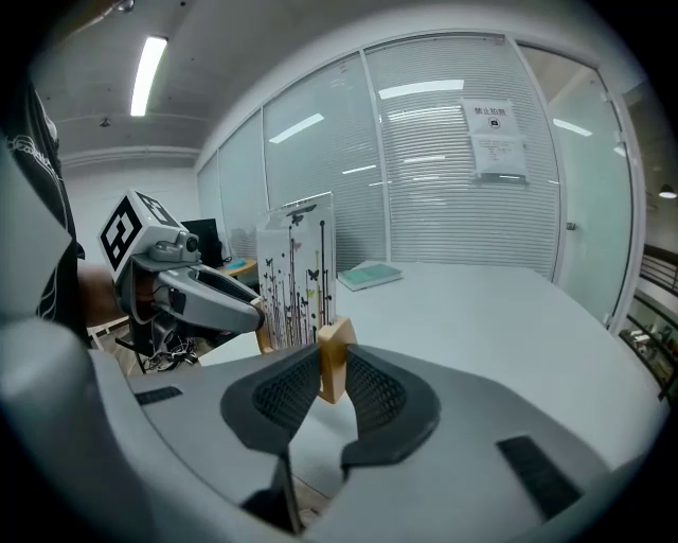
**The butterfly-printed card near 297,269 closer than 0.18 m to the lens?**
yes

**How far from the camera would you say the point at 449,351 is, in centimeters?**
26.9 cm

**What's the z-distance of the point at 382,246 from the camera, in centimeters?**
102.4 cm

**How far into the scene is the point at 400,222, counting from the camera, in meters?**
0.921 m

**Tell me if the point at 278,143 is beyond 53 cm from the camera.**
yes

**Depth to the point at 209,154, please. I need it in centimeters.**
185.7 cm

